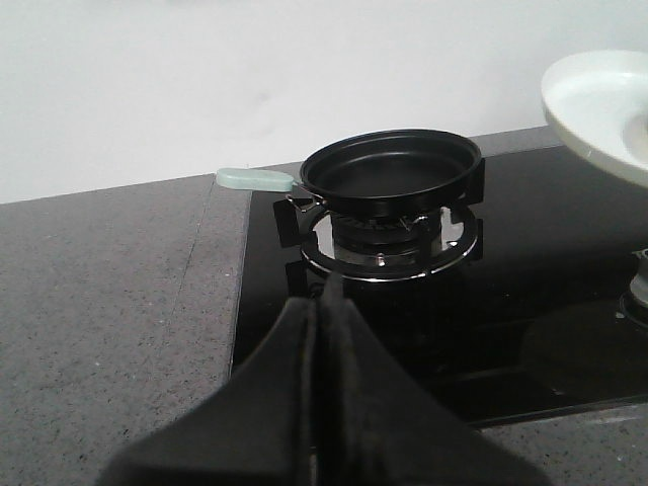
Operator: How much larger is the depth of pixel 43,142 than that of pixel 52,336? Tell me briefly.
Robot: Pixel 43,142 is 27.4 cm farther back.
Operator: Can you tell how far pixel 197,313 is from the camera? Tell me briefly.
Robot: 44.0 cm.
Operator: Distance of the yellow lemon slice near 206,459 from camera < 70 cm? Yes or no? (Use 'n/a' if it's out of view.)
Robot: n/a
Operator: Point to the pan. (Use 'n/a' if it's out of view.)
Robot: 391,173
